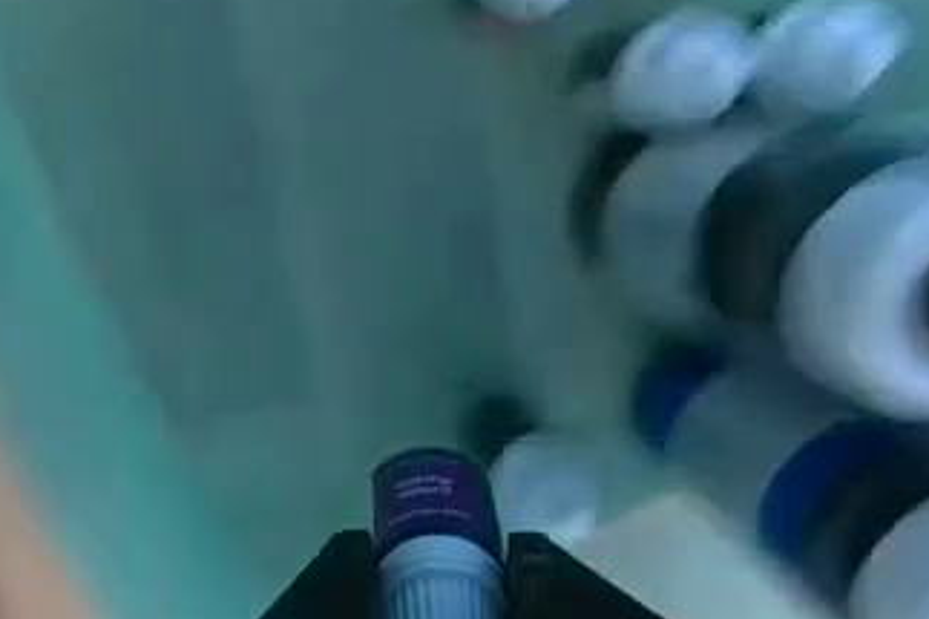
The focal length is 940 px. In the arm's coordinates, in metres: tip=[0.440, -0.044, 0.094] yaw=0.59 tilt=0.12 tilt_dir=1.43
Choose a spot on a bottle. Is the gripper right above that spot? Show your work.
Bottle: at (435, 505)
Going straight down, the gripper lands at: (448, 569)
Offset right in the picture: about -0.002 m
Offset up in the picture: about 0.008 m
Picture right, in the arm's axes = (cos(yaw), sin(yaw)) = (cos(0.59), sin(0.59)) = (0.831, 0.556)
Picture up, in the arm's axes = (-sin(yaw), cos(yaw)) = (-0.556, 0.831)
Move = offset right * picture right + offset up * picture up = -0.002 * (0.831, 0.556) + 0.008 * (-0.556, 0.831) = (-0.006, 0.006) m
Target = tip + move = (0.440, -0.044) + (-0.006, 0.006) = (0.434, -0.038) m
Length of the move = sqrt((-0.006)^2 + 0.006^2) = 0.008 m
Lined up (within 0.02 m)? 0.008 < 0.02, so yes
